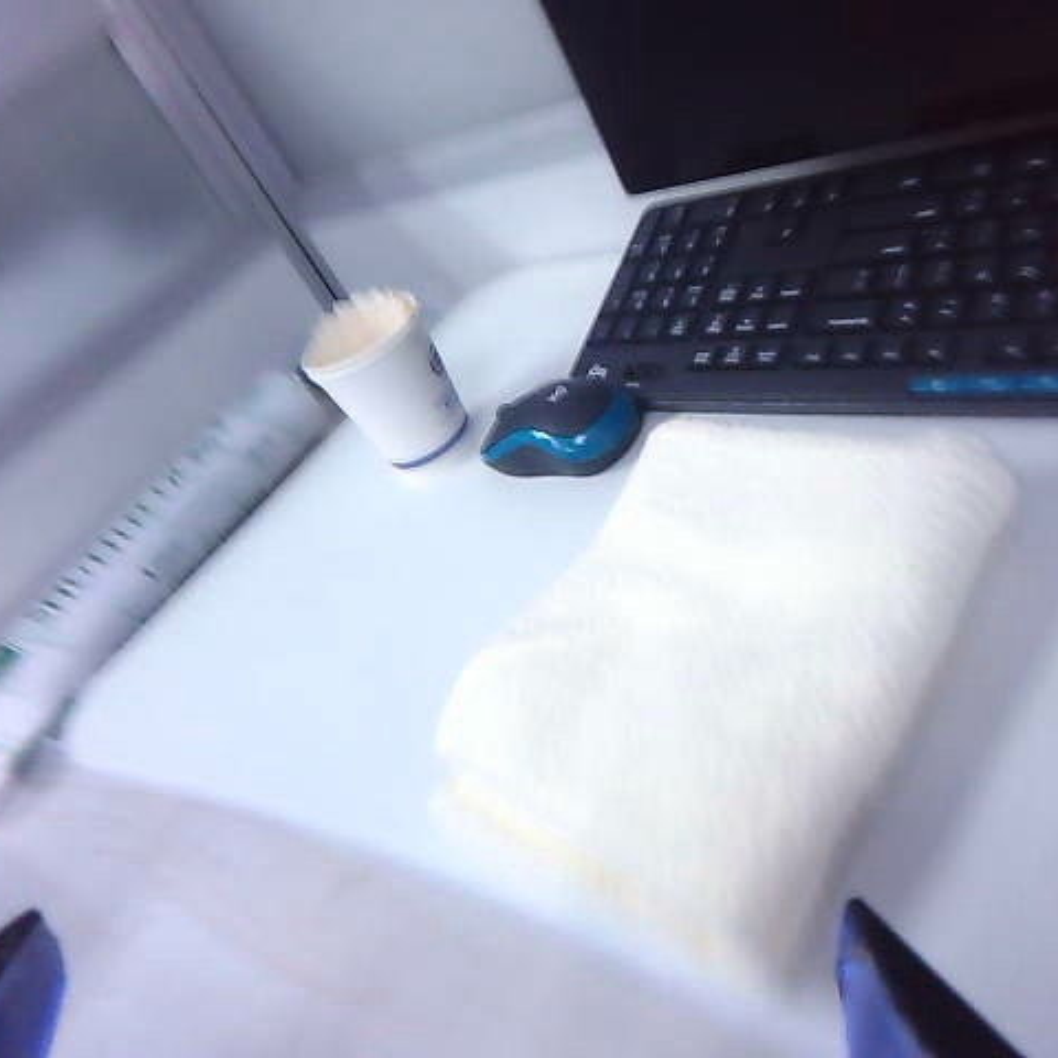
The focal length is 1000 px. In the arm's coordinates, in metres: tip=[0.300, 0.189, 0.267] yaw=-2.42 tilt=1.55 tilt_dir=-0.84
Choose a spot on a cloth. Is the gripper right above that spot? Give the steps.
Cloth: pixel (721, 664)
Where the gripper would land: below the picture
Offset right in the picture ≈ -0.006 m
Offset up in the picture ≈ 0.202 m
Picture right, in the arm's axes = (cos(yaw), sin(yaw)) = (cos(-2.42), sin(-2.42)) = (-0.751, -0.661)
Picture up, in the arm's axes = (-sin(yaw), cos(yaw)) = (0.661, -0.751)
Move = offset right × picture right + offset up × picture up = -0.006 × (-0.751, -0.661) + 0.202 × (0.661, -0.751) = (0.138, -0.148) m
Goal = tip + move = (0.300, 0.189) + (0.138, -0.148) = (0.438, 0.041) m
Length of the move = √(0.138² + (-0.148)²) = 0.202 m
Lined up (within 0.02 m)? 0.202 ≥ 0.02, so no
